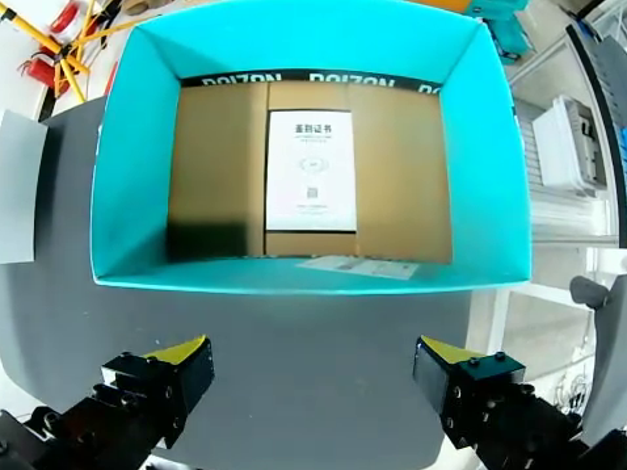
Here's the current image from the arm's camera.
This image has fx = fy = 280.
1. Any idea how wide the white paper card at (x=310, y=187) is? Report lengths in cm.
11 centimeters or so.
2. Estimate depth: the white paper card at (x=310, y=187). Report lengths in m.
The camera is 0.35 meters from the white paper card at (x=310, y=187).
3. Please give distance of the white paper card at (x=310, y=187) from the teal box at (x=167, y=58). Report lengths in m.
roughly 0.27 meters
